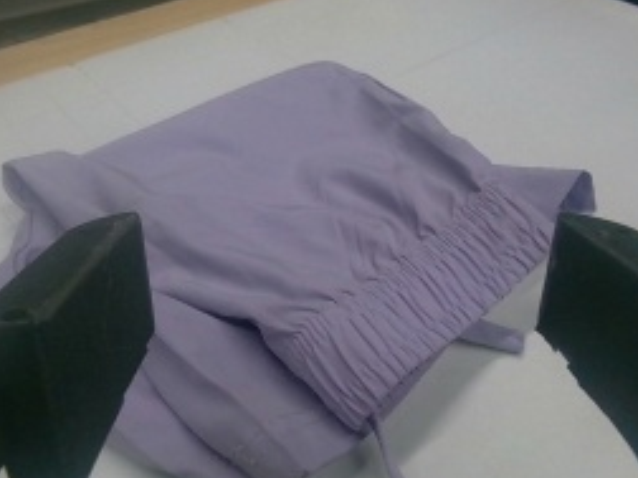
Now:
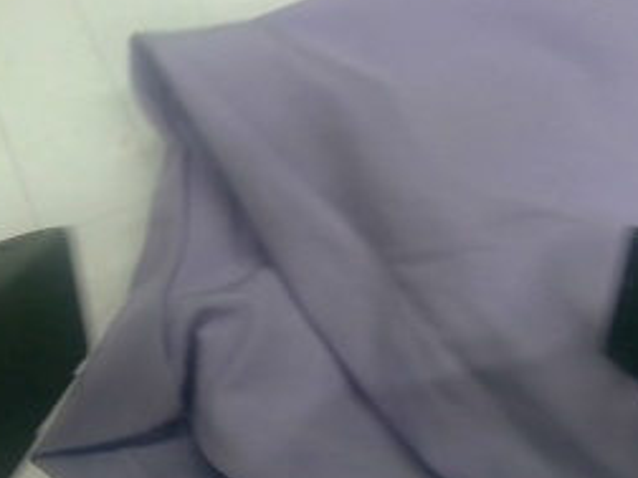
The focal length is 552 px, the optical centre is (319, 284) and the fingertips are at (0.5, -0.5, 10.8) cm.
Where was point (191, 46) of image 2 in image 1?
[34, 161]
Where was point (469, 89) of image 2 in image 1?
[176, 165]
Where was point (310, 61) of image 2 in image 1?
[94, 166]
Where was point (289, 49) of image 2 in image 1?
[88, 161]
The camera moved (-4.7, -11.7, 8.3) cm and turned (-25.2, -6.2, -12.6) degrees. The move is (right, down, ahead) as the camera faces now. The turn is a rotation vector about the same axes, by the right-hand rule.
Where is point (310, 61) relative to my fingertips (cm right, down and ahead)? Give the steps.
Match in image 1: (94, 166)
Lens distortion: small
With the camera's turn undone = (94, 166) rotated by (25.2, 6.2, 12.6) degrees = (183, -177)
Shift in y = -177 - 61 = -238 px
Pixels from centre = -177 - 284 = -461 px
Depth = (focal length × move down - pixels from centre × move ahead) / shift = (552 × (-11.7) - (-461) × 8.3) / (-238) = (-6458.4 - (-3826.3)) / (-238) = -2632.1 / (-238) = 11.1 cm
Right of the camera = (x - centre x) × depth / focal length = (310 - 319) × 11.1 / 552 = -0.2 cm
Down from the camera = (y - centre y) × depth / focal length = (61 - 284) × 11.1 / 552 = -4.5 cm
From the fingertips = (right, down, depth) - fingertips = (-0.2, -4.5, 11.1) - (0.5, -0.5, 10.8) = (-0.7, -4.0, 0.3) cm
If I closed now, would that point be between the fingertips? no
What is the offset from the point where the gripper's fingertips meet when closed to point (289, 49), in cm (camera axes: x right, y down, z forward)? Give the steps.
Match in image 1: (88, 161)
Lens distortion: small
With the camera's turn undone = (88, 161) rotated by (25.2, 6.2, 12.6) degrees = (177, -186)
Shift in y = -186 - 49 = -235 px
Pixels from centre = -186 - 284 = -470 px
Depth = (focal length × move down - pixels from centre × move ahead) / shift = (552 × (-11.7) - (-470) × 8.3) / (-235) = (-6458.4 - (-3901)) / (-235) = -2557.4 / (-235) = 10.9 cm
Right of the camera = (x - centre x) × depth / focal length = (289 - 319) × 10.9 / 552 = -0.6 cm
Down from the camera = (y - centre y) × depth / focal length = (49 - 284) × 10.9 / 552 = -4.6 cm
From the fingertips = (right, down, depth) - fingertips = (-0.6, -4.6, 10.9) - (0.5, -0.5, 10.8) = (-1.1, -4.1, 0.1) cm
If I closed now, would that point be between the fingertips? no
